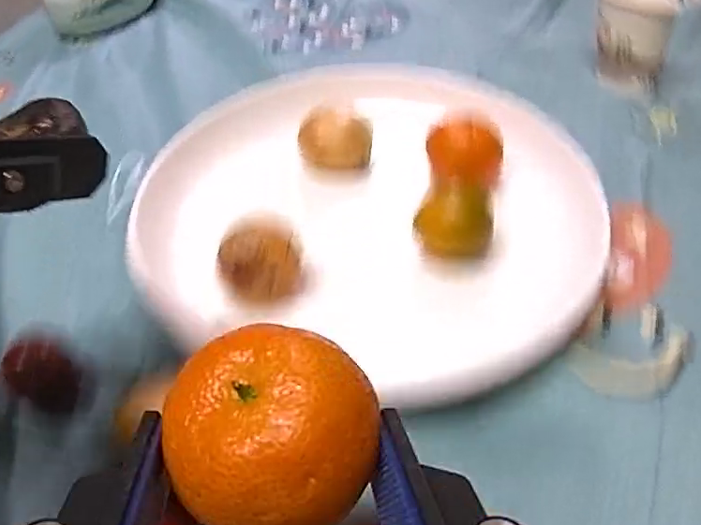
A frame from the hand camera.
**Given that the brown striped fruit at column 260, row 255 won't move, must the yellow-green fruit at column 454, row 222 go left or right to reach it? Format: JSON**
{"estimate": "left"}

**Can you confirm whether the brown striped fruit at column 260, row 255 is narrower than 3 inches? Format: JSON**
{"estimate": true}

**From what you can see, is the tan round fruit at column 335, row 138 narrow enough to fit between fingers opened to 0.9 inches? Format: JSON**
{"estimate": false}

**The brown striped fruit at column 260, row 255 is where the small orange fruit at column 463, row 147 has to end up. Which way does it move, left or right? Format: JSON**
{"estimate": "left"}

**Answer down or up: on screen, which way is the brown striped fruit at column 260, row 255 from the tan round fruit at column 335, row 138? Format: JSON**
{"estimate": "down"}

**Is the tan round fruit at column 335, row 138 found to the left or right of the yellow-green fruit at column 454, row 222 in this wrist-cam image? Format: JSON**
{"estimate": "left"}

